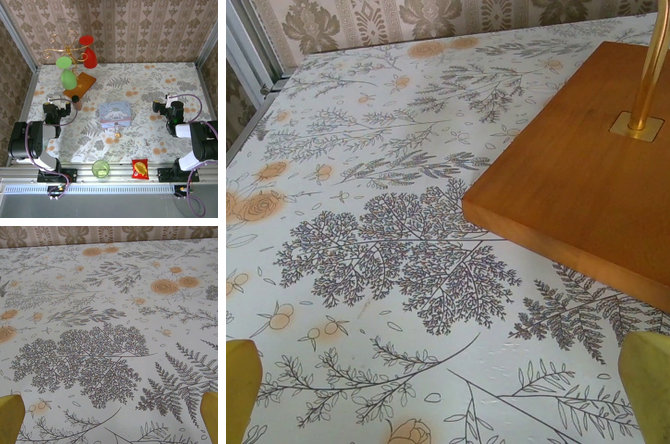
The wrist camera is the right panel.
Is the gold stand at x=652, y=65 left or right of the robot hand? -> right
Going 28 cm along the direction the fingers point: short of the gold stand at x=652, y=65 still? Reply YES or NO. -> NO
